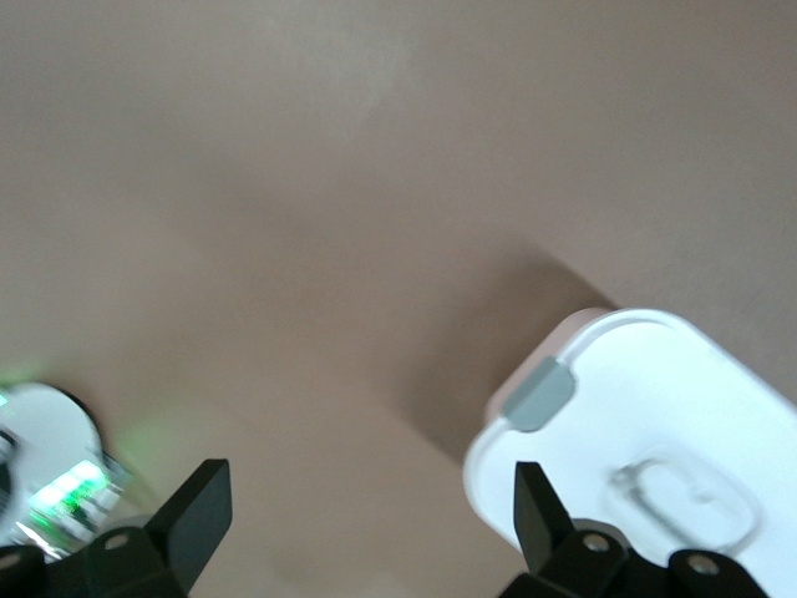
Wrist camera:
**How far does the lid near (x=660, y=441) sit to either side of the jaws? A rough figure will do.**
Looks like 22 centimetres right.

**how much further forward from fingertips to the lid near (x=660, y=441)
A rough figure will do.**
22 centimetres or so.

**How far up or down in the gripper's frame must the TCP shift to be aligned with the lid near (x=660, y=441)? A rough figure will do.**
Move the gripper 7 centimetres down.

